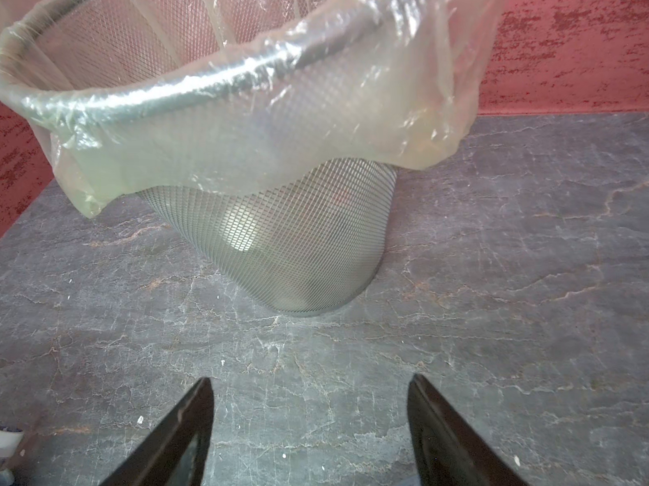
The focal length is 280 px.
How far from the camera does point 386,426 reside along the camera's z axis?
272 millimetres

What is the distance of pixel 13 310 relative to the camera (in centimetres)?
40.0

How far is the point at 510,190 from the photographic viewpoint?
0.384m

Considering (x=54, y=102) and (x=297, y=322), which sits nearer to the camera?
(x=54, y=102)

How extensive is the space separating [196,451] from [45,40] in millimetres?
247

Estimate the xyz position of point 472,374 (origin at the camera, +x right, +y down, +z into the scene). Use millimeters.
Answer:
(143, 120, 285)

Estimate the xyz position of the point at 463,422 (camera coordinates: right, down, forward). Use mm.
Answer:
(35, 43, 75)

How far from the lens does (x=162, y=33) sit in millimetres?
242

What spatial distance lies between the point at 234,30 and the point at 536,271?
15.98 inches

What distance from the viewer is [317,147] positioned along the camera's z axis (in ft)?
0.377

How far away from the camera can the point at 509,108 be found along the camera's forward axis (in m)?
0.463

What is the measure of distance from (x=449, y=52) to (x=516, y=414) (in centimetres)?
29.2

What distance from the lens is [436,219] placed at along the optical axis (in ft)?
1.241

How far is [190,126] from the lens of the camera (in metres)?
0.095

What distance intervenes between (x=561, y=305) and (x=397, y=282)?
163 mm

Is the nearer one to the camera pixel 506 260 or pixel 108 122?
pixel 108 122

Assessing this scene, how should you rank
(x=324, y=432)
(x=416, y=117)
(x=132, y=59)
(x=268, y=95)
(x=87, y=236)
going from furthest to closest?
(x=87, y=236) > (x=324, y=432) > (x=132, y=59) > (x=416, y=117) > (x=268, y=95)

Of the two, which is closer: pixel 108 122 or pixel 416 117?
pixel 108 122

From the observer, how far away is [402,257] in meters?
0.357

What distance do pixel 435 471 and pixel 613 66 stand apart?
22.29 inches

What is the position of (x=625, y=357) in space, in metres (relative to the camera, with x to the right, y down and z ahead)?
(0.276, 0.098, 0.277)

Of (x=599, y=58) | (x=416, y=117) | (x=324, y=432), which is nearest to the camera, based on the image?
(x=416, y=117)

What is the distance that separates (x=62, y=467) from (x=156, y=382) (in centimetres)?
11.6
